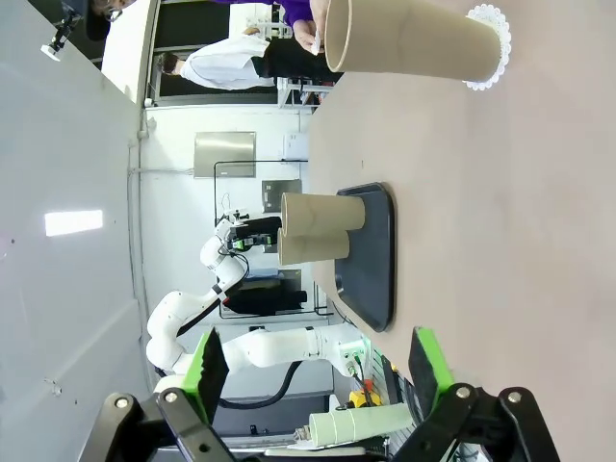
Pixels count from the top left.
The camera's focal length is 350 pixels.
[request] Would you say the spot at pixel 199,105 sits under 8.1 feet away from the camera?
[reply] no
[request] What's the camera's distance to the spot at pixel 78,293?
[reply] roughly 8.3 feet
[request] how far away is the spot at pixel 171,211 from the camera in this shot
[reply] roughly 13.7 feet
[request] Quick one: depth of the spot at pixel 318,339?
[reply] roughly 3.6 feet
